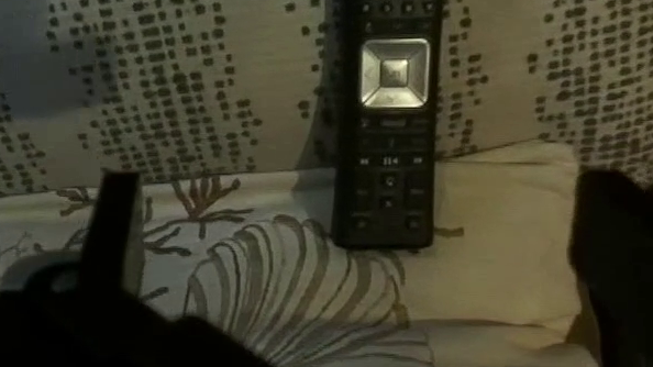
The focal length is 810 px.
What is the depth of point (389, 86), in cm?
38.9
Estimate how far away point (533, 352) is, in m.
0.423
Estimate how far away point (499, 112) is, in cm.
42.9
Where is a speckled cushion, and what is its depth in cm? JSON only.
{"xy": [162, 0], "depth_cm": 39.9}
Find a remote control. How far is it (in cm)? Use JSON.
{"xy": [394, 21], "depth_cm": 37.8}
